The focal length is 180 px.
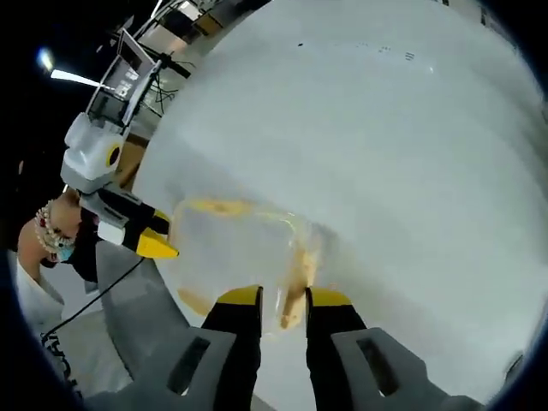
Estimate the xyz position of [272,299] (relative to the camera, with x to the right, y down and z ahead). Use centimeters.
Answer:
(-0.9, 10.9, 19.9)

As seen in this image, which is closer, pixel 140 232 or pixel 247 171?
pixel 140 232

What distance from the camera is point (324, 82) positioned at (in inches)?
8.45

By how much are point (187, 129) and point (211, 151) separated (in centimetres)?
15.7

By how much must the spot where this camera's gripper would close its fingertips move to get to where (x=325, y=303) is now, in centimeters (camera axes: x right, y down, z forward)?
(1.3, -0.5, -4.2)

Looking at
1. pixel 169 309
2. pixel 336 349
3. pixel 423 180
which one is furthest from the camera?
pixel 169 309

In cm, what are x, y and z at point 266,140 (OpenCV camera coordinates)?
(-1.9, -9.6, 24.3)

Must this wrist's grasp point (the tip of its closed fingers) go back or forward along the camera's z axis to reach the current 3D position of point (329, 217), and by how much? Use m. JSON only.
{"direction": "forward", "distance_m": 0.059}

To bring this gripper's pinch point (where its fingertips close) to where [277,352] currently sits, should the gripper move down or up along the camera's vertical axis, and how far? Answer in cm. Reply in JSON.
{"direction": "down", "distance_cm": 13.3}

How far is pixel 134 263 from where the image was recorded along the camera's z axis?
1.130ft

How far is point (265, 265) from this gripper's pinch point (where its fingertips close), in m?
0.091

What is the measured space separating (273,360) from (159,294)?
31.2 cm

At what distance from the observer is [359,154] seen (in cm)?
18.0

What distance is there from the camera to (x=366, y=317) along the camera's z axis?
0.147 meters

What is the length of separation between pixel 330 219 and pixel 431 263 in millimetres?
119

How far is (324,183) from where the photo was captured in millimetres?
194

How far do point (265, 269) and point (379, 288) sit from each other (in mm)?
133

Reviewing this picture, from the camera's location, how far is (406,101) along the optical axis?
0.510 ft

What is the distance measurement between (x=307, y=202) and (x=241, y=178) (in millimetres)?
108

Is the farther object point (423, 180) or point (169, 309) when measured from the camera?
point (169, 309)

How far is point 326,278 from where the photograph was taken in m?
0.176

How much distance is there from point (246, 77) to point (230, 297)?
39.3 cm

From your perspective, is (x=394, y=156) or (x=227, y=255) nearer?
(x=394, y=156)

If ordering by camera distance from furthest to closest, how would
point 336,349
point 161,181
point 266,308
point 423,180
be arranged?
point 161,181
point 266,308
point 423,180
point 336,349

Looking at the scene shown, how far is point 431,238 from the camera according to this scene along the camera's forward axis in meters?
0.131

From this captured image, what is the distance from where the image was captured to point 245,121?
0.274 m

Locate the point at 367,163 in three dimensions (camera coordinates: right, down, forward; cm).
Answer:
(9.3, -4.9, 17.4)
